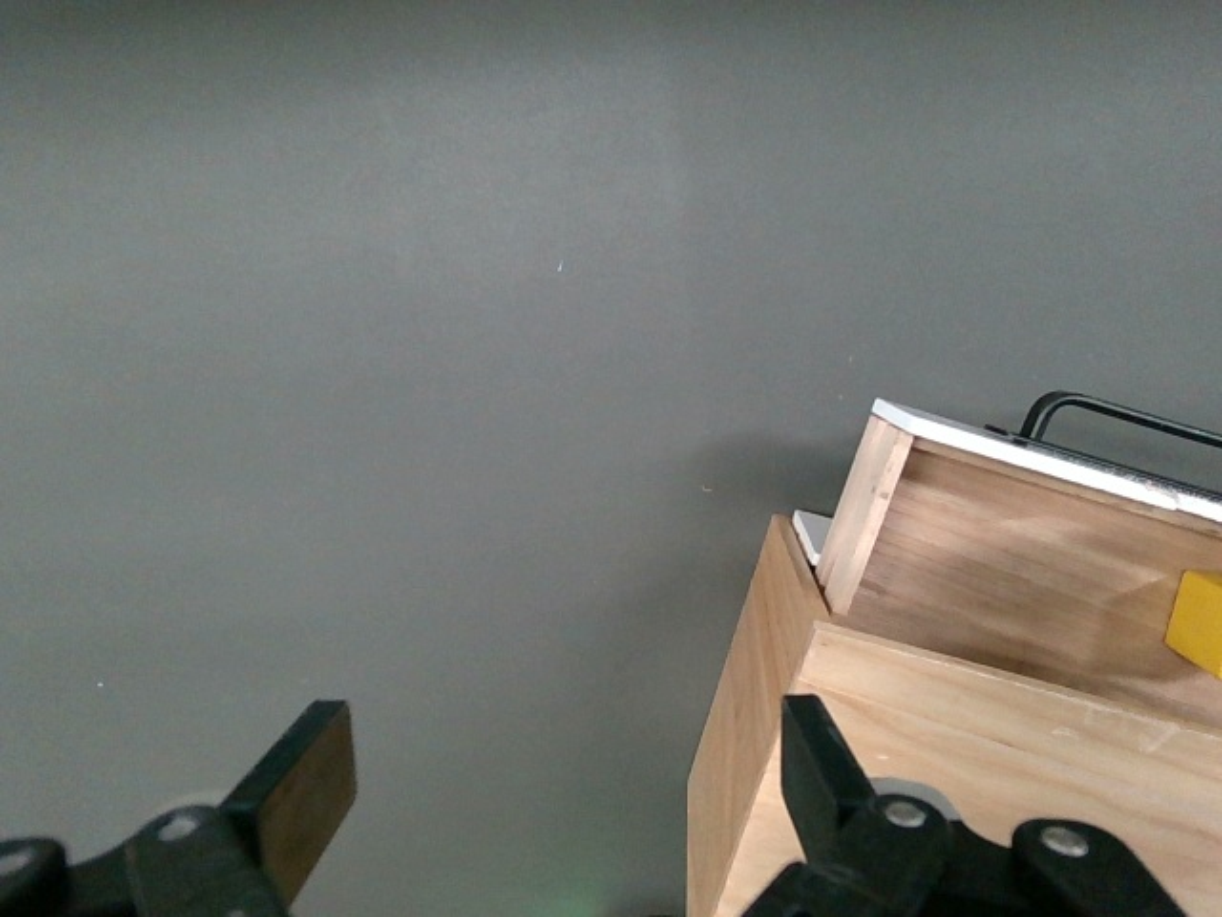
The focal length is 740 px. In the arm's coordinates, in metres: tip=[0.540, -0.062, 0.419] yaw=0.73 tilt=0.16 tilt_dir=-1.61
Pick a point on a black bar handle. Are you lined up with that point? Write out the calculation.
Black bar handle: pixel (1051, 402)
Where the gripper would land: (664, 436)
Gap right in the picture ≈ 0.221 m
Gap up in the picture ≈ 0.044 m
Picture right, in the arm's axes = (cos(yaw), sin(yaw)) = (cos(0.73), sin(0.73)) = (0.745, 0.667)
Picture up, in the arm's axes = (-sin(yaw), cos(yaw)) = (-0.667, 0.745)
Move = gap right × picture right + gap up × picture up = 0.221 × (0.745, 0.667) + 0.044 × (-0.667, 0.745) = (0.135, 0.180) m
Goal = tip + move = (0.540, -0.062) + (0.135, 0.180) = (0.675, 0.118) m
Distance to move = √(0.135² + 0.180²) = 0.225 m
Lined up (within 0.02 m)? 0.225 ≥ 0.02, so no
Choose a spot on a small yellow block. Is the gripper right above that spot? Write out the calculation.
Small yellow block: pixel (1194, 631)
Where the gripper would land: (664, 436)
Gap right in the picture ≈ 0.315 m
Gap up in the picture ≈ -0.091 m
Picture right, in the arm's axes = (cos(yaw), sin(yaw)) = (cos(0.73), sin(0.73)) = (0.745, 0.667)
Picture up, in the arm's axes = (-sin(yaw), cos(yaw)) = (-0.667, 0.745)
Move = gap right × picture right + gap up × picture up = 0.315 × (0.745, 0.667) + (-0.091) × (-0.667, 0.745) = (0.295, 0.142) m
Goal = tip + move = (0.540, -0.062) + (0.295, 0.142) = (0.835, 0.080) m
Distance to move = √(0.295² + 0.142²) = 0.327 m
Lined up (within 0.02 m)? 0.327 ≥ 0.02, so no
